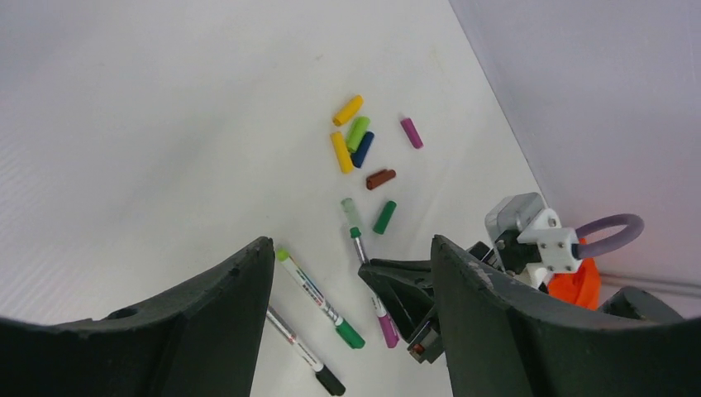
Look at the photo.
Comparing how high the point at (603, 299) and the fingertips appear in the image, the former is lower.
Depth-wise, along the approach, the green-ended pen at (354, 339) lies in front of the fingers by 4 cm.
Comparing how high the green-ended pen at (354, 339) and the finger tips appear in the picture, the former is lower.
